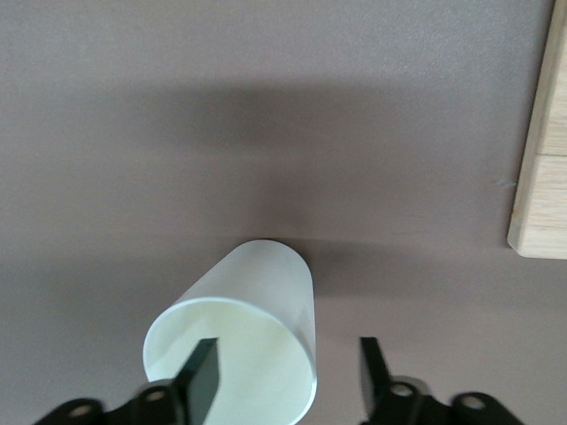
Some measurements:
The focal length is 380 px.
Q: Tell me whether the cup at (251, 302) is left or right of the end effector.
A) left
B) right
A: A)
